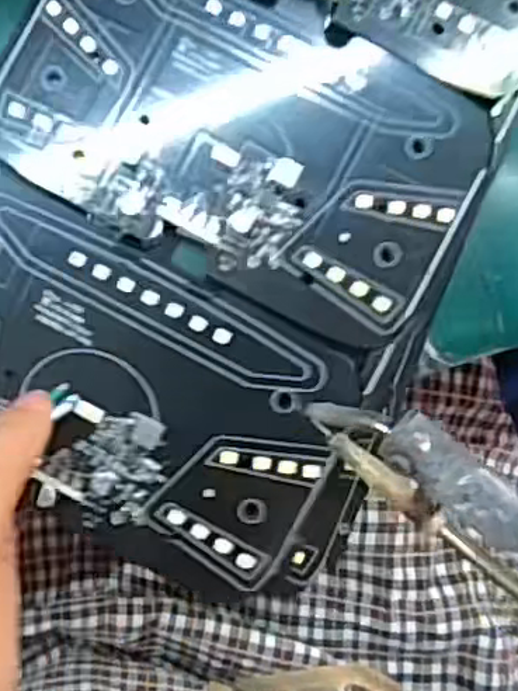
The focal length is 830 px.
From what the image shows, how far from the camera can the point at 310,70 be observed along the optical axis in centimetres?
23.7

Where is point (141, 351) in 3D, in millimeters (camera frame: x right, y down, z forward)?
(-33, 2, 227)

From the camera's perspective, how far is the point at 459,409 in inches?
14.17

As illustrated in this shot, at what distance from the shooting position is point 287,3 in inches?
9.39

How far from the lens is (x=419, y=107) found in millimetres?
241

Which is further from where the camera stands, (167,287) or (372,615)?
(372,615)

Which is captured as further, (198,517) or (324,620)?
(324,620)

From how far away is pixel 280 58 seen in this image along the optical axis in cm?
23.6

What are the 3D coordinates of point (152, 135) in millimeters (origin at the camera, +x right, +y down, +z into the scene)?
(-30, -58, 231)

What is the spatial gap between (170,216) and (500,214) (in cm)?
9.8

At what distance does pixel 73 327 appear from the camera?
8.90 inches

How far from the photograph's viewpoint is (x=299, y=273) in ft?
0.77

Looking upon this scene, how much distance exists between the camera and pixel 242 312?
231mm

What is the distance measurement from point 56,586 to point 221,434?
0.18m

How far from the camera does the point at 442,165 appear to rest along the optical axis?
241mm

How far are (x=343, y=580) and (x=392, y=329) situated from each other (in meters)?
0.15

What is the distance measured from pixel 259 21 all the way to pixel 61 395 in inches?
4.63

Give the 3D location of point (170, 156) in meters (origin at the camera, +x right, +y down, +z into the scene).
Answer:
(-0.025, -0.052, 0.231)

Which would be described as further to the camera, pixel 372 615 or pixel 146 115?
pixel 372 615

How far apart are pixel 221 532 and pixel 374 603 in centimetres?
13.9

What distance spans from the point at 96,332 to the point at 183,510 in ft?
0.18
